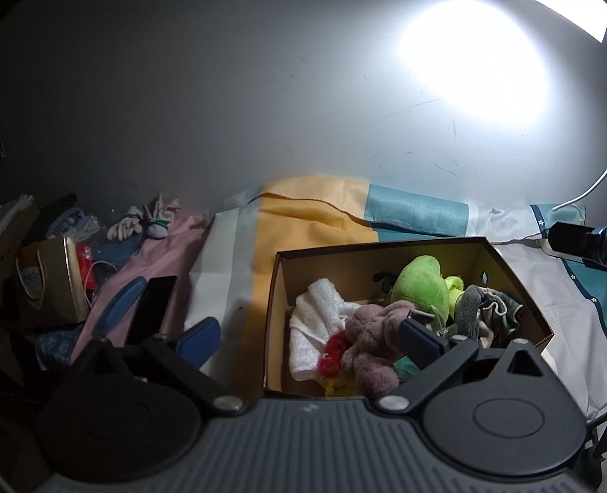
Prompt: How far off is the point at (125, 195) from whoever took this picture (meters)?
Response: 0.692

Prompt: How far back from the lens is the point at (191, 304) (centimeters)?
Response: 39.7

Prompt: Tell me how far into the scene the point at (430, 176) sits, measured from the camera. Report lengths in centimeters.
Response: 57.2

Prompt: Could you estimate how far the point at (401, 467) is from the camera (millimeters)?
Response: 37

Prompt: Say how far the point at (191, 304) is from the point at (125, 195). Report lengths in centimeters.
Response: 53.4

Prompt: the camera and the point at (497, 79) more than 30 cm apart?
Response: yes

